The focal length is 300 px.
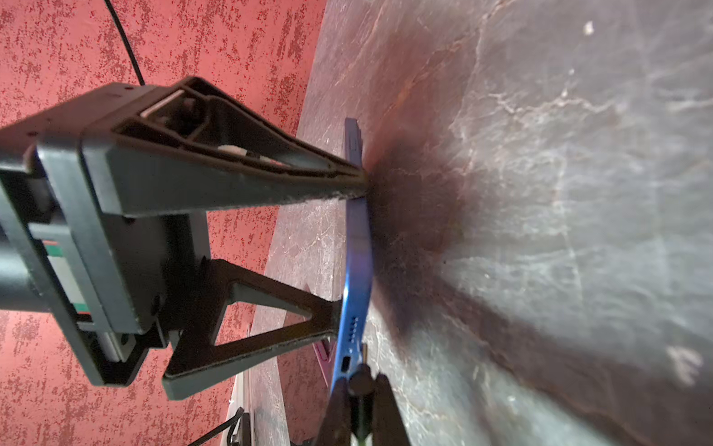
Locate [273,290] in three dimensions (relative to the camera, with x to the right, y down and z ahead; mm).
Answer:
(-45, 34, 165)

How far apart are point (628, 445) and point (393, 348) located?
0.089m

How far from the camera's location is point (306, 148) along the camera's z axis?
12.2 centimetres

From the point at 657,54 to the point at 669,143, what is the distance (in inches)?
0.82

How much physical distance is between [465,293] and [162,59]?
0.592 metres

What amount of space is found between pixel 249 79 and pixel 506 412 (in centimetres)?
59.3

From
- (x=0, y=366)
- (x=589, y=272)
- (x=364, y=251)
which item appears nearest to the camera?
(x=589, y=272)

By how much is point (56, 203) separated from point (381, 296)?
0.424 ft

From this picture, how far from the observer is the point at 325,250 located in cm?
26.4

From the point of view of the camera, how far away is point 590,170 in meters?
0.078

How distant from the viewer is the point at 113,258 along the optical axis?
3.50 inches

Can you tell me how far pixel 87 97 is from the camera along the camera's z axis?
0.319 ft

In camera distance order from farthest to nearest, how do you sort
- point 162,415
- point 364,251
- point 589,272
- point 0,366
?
point 162,415, point 0,366, point 364,251, point 589,272

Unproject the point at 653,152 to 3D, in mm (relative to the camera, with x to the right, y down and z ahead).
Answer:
(65, -14, 67)

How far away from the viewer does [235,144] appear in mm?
126

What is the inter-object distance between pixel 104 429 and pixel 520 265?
789 millimetres

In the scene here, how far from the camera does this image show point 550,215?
85 millimetres

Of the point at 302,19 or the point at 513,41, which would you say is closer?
the point at 513,41

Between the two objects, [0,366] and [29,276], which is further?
[0,366]

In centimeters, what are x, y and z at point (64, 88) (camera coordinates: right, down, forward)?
(-44.4, -19.1, 46.1)

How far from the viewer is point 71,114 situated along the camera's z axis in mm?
82

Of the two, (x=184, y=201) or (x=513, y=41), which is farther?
(x=513, y=41)

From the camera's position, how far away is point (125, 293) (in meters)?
0.096
